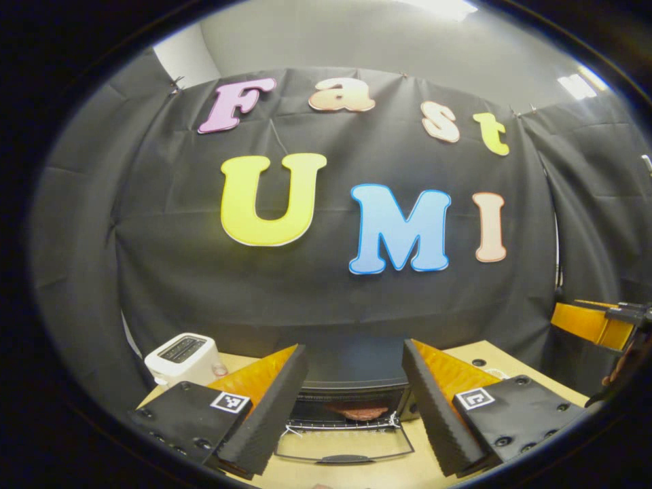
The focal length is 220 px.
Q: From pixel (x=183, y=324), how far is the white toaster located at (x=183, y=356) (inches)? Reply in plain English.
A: The direct distance between pixel (x=183, y=324) and the white toaster located at (x=183, y=356) works out to 12.6 in.
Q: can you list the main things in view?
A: gripper fingers, table, small oven, white appliance, black curtain, colorful letters
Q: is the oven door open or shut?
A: the oven door is open, folded down toward the gripper.
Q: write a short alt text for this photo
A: a fisheye view of a robot gripper reaching toward a tabletop in front of a black backdrop with colorful letters on it.
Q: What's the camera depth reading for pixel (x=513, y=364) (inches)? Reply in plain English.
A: The depth of pixel (x=513, y=364) is 16.4 in.
